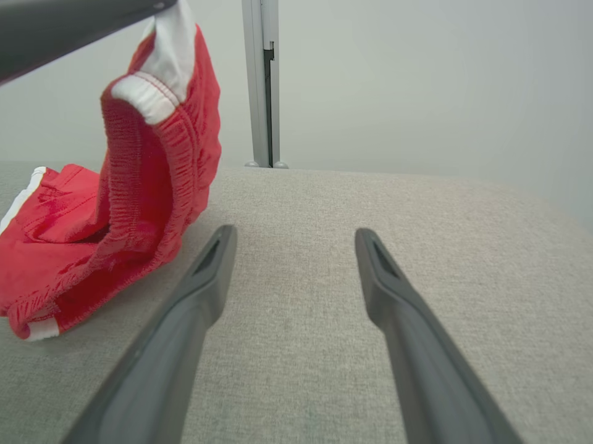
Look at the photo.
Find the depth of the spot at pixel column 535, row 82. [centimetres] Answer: It's roughly 58.0 centimetres from the lens.
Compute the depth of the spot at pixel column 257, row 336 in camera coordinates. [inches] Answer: Roughly 7.9 inches.
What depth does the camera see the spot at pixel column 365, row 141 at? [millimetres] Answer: Close to 690 millimetres.
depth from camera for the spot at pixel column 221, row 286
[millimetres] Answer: It's roughly 88 millimetres from the lens.
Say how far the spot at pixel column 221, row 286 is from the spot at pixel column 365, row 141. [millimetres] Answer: Close to 661 millimetres.
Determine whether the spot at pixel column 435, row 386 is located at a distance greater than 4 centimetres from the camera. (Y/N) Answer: Y.
